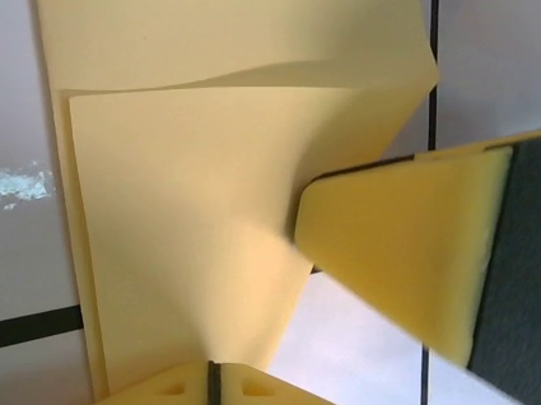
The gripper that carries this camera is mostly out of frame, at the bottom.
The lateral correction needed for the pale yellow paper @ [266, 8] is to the right.
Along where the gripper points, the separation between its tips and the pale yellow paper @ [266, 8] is 37 millimeters.
